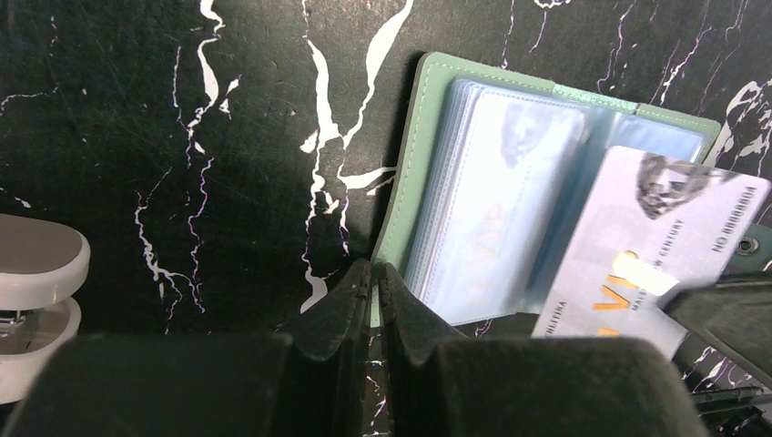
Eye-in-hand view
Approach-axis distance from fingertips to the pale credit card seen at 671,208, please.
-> 0.9 centimeters
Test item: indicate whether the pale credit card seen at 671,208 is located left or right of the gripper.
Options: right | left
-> right
